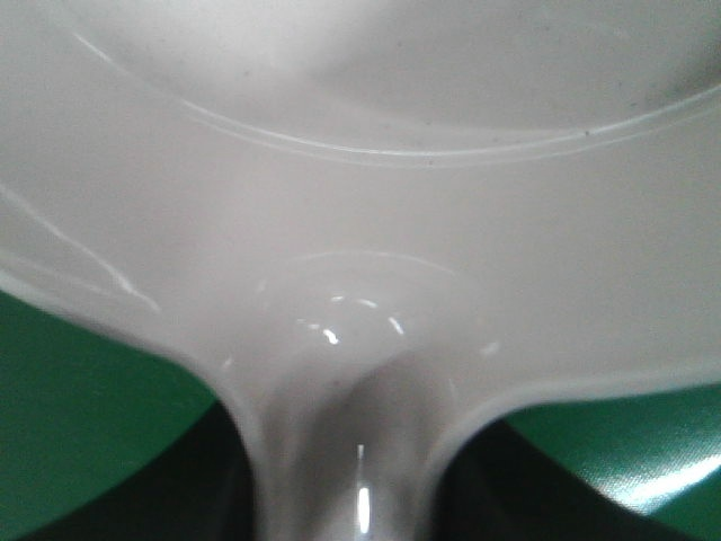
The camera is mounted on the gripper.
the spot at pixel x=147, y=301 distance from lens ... 4.4 inches
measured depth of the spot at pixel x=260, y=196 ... 4.5 inches
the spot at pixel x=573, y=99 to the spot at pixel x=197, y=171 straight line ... 3.0 inches
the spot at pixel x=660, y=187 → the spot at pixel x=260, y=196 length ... 3.0 inches
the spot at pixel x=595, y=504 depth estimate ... 2.5 inches
